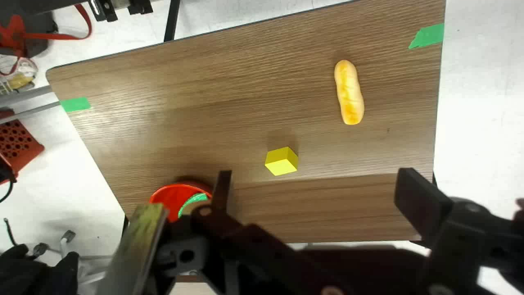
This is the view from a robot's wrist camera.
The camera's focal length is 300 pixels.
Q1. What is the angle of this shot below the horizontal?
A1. 57°

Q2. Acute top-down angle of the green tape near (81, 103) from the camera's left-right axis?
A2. 12°

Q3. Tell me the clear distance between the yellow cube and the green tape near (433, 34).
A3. 226 mm

